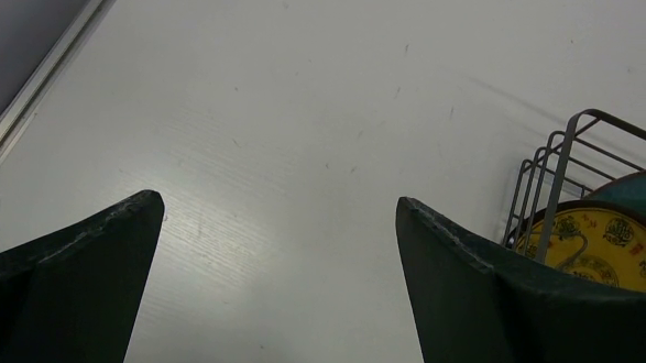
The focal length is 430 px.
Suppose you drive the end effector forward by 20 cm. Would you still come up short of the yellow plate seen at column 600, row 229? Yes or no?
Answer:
no
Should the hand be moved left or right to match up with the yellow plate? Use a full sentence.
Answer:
The yellow plate lies to the gripper's right.
